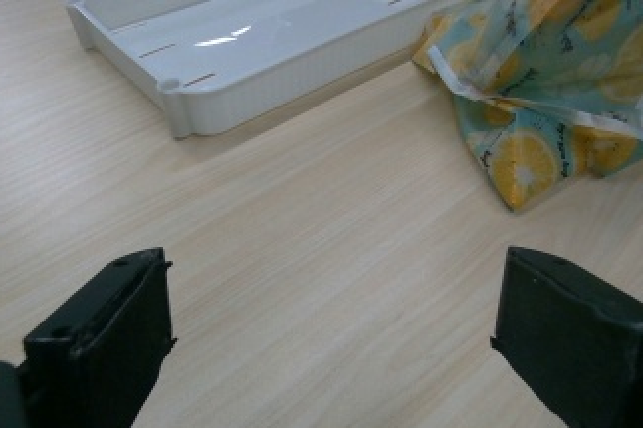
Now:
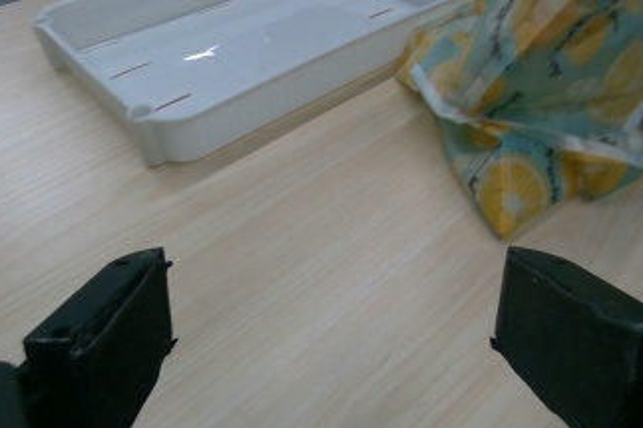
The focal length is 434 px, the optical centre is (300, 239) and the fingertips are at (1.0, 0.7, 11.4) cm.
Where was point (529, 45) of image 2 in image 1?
[543, 19]
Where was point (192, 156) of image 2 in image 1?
[216, 129]
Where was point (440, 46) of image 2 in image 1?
[457, 28]
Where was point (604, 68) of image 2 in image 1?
[616, 45]
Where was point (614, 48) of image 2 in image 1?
[626, 25]
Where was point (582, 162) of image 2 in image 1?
[593, 138]
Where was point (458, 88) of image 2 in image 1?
[473, 66]
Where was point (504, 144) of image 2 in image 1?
[517, 119]
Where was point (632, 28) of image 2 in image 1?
out of view
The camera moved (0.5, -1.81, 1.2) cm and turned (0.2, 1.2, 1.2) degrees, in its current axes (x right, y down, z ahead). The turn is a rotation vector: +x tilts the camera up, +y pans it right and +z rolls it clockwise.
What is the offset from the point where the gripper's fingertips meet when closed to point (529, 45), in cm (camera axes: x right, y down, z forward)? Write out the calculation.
Match in image 1: (543, 19)
Lens distortion: small
Without the rotation = (543, 19) rotated by (-0.2, -1.2, -1.2) degrees = (526, 18)
Disparity in y = 18 - 45 = -27 px
Pixels from centre = 18 - 239 = -221 px
Depth = (focal length × move down - pixels from centre × move ahead) / disparity = (434 × (-1.81) - (-221) × 1.2) / (-27) = (-785.54 - (-265.2)) / (-27) = -520.34 / (-27) = 19.3 cm
Right of the camera = (x - centre x) × depth / focal length = (529 - 300) × 19.3 / 434 = 10.2 cm
Down from the camera = (y - centre y) × depth / focal length = (45 - 239) × 19.3 / 434 = -8.6 cm
From the fingertips = (right, down, depth) - fingertips = (10.2, -8.6, 19.3) - (1.0, 0.7, 11.4) = (9.2, -9.3, 7.9) cm
If I closed now, would that point be between the fingertips? no
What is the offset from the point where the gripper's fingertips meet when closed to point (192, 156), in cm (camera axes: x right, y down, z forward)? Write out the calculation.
Match in image 1: (216, 129)
Lens distortion: small
Without the rotation = (216, 129) rotated by (-0.2, -1.2, -1.2) degrees = (204, 132)
Disparity in y = 132 - 156 = -24 px
Pixels from centre = 132 - 239 = -107 px
Depth = (focal length × move down - pixels from centre × move ahead) / disparity = (434 × (-1.81) - (-107) × 1.2) / (-24) = (-785.54 - (-128.4)) / (-24) = -657.14 / (-24) = 27.4 cm
Right of the camera = (x - centre x) × depth / focal length = (192 - 300) × 27.4 / 434 = -6.8 cm
Down from the camera = (y - centre y) × depth / focal length = (156 - 239) × 27.4 / 434 = -5.2 cm
From the fingertips = (right, down, depth) - fingertips = (-6.8, -5.2, 27.4) - (1.0, 0.7, 11.4) = (-7.8, -5.9, 16.0) cm
If I closed now, would that point be between the fingertips? no
